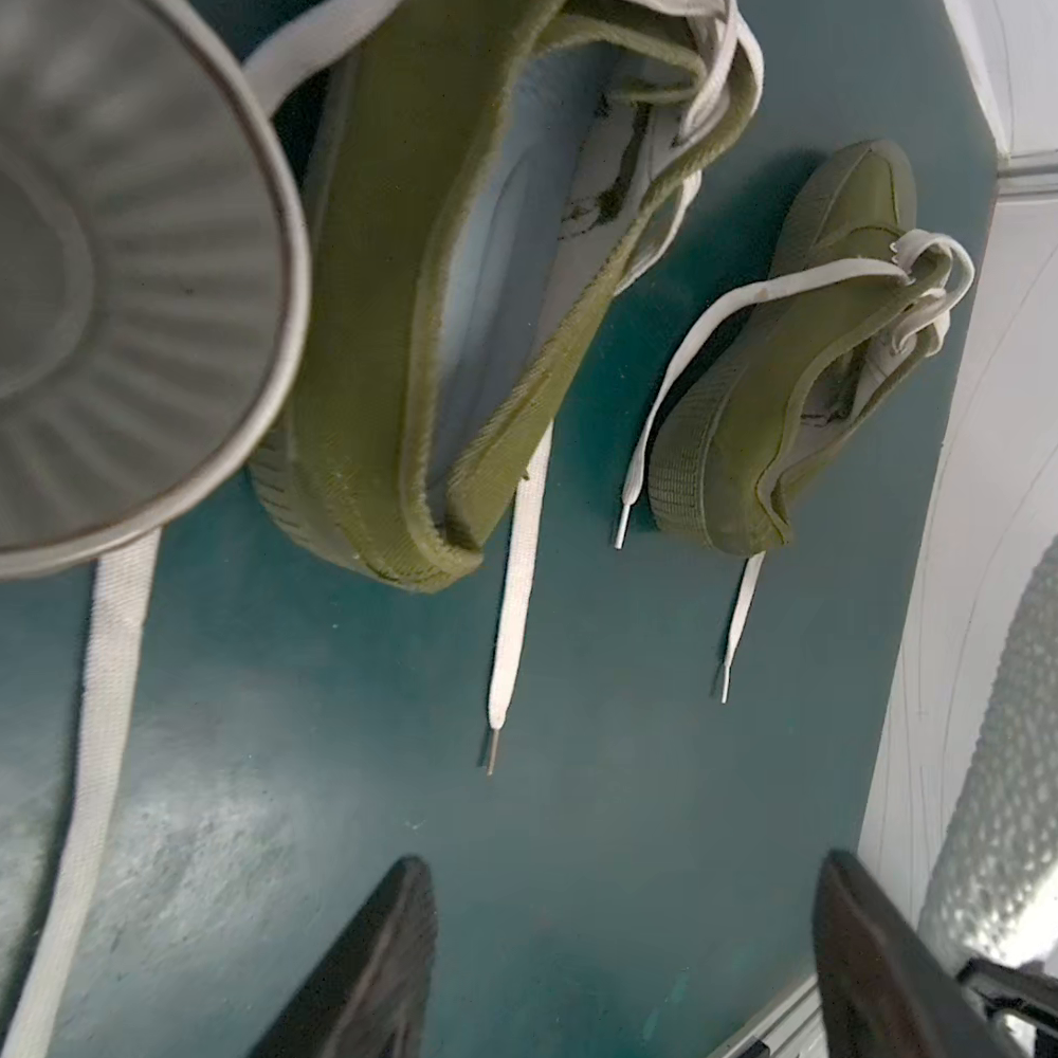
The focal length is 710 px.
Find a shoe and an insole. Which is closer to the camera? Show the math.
Shoe: pixel (859, 296), depth ≈ 31.8 cm
Insole: pixel (507, 261), depth ≈ 24.2 cm
Compare the depths: 24.2 < 31.8
Closer: insole
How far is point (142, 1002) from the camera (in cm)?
19.6
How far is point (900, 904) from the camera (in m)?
0.698
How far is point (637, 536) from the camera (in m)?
0.332
